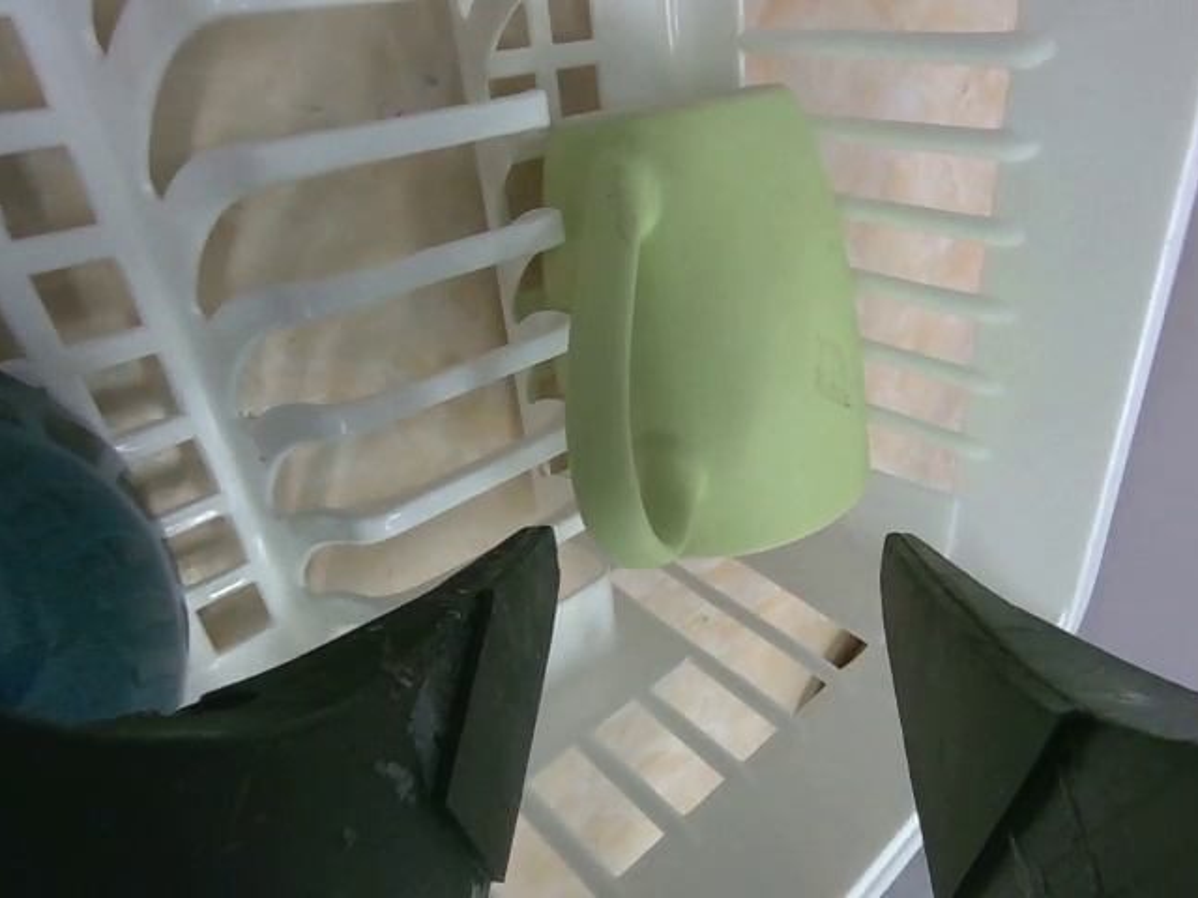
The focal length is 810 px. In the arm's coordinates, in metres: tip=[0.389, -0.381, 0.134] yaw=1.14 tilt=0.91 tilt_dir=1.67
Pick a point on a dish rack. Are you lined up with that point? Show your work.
Dish rack: at (796, 827)
Spot straight below the gripper: (637, 515)
Offset right in the picture: about 0.014 m
Offset up in the picture: about -0.076 m
Picture right, in the arm's axes = (cos(yaw), sin(yaw)) = (cos(1.14), sin(1.14)) = (0.418, 0.909)
Picture up, in the arm's axes = (-sin(yaw), cos(yaw)) = (-0.909, 0.418)
Move = offset right * picture right + offset up * picture up = 0.014 * (0.418, 0.909) + (-0.076) * (-0.909, 0.418) = (0.075, -0.019) m
New position = tip + move = (0.389, -0.381) + (0.075, -0.019) = (0.464, -0.400) m
Length of the move = sqrt(0.075^2 + (-0.019)^2) = 0.077 m
Lined up (within 0.02 m)? 0.077 >= 0.02, so no
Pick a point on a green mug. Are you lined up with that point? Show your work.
Green mug: at (697, 272)
Spot straight below the gripper: (637, 515)
Offset right in the picture: about 0.034 m
Offset up in the picture: about 0.040 m
Picture right, in the arm's axes = (cos(yaw), sin(yaw)) = (cos(1.14), sin(1.14)) = (0.418, 0.909)
Picture up, in the arm's axes = (-sin(yaw), cos(yaw)) = (-0.909, 0.418)
Move = offset right * picture right + offset up * picture up = 0.034 * (0.418, 0.909) + 0.040 * (-0.909, 0.418) = (-0.022, 0.048) m
New position = tip + move = (0.389, -0.381) + (-0.022, 0.048) = (0.367, -0.333) m
Length of the move = sqrt((-0.022)^2 + 0.048^2) = 0.053 m
Lined up (within 0.02 m)? 0.053 >= 0.02, so no
